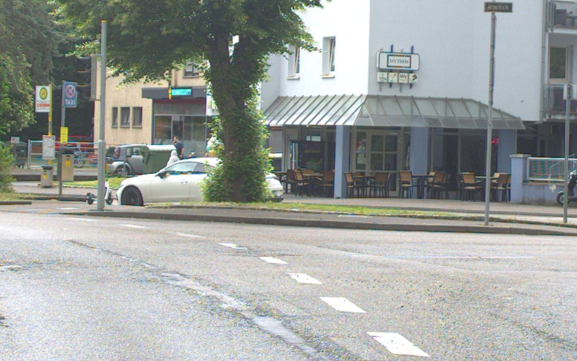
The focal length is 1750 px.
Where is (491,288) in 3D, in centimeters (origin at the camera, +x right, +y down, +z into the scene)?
(218, 116, 1877)

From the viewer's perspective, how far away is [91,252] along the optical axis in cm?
2269

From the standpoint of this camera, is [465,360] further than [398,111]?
No

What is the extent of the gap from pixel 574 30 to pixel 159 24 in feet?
77.8

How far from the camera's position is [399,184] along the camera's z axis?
5742 centimetres

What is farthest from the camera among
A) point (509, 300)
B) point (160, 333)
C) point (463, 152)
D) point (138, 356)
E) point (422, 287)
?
point (463, 152)

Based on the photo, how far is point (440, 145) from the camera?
188 ft

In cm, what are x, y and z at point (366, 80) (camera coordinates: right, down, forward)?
(256, -327, 5745)

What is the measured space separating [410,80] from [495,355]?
4424cm

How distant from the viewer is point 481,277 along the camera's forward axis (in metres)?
20.4

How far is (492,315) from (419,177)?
3952cm

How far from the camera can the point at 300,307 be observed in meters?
15.9

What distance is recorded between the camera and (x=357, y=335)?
13.6m

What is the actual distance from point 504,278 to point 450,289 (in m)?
1.99

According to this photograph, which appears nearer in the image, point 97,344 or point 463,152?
point 97,344

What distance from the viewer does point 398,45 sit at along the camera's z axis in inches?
2223

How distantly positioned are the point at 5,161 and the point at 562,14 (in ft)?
69.3

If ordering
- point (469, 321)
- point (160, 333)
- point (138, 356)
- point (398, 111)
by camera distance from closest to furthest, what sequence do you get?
point (138, 356) < point (160, 333) < point (469, 321) < point (398, 111)

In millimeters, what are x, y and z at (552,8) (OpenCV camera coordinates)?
(8809, -5694, 57981)

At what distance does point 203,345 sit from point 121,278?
5.81 meters

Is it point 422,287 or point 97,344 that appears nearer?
point 97,344

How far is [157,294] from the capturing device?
660 inches

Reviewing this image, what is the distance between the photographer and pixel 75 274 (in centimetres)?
1909
